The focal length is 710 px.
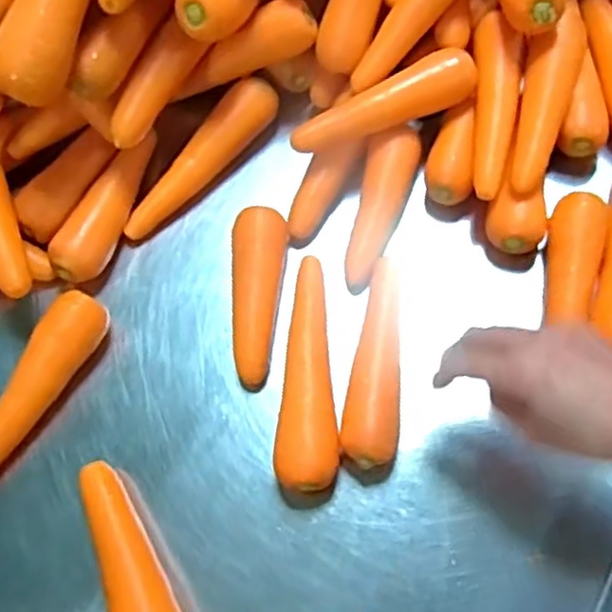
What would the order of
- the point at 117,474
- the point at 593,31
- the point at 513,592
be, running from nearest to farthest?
the point at 513,592 < the point at 117,474 < the point at 593,31

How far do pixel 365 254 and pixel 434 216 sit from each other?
0.078 metres

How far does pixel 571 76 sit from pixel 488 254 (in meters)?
0.167

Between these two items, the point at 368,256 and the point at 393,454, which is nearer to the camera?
the point at 393,454

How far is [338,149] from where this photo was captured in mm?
599

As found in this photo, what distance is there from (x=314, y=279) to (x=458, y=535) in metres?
0.226

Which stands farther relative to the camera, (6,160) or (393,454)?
(6,160)

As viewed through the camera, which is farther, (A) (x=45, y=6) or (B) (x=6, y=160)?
(B) (x=6, y=160)

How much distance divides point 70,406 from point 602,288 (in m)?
0.425

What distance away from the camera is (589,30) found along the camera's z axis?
63.6 cm

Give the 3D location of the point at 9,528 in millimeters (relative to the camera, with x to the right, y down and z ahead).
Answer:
(-221, 166, 556)

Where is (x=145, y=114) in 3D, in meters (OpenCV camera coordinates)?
(-0.132, -0.159, 0.599)

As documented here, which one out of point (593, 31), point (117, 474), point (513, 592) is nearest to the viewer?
point (513, 592)

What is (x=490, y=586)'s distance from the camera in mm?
502

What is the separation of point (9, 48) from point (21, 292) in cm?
17.9

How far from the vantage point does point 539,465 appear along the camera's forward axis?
0.521 m

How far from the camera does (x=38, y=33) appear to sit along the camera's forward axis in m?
0.534

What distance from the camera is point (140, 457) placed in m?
0.565

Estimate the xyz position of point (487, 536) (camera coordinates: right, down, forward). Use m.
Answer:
(0.132, 0.167, 0.514)

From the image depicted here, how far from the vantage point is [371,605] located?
1.666 ft

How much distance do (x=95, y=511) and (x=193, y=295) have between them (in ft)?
0.609

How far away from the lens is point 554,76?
57.9 centimetres

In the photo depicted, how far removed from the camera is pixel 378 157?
1.960ft
